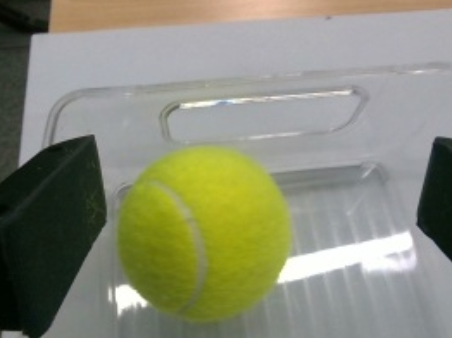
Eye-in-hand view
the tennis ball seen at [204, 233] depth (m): 0.121
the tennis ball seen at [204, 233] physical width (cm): 6.2
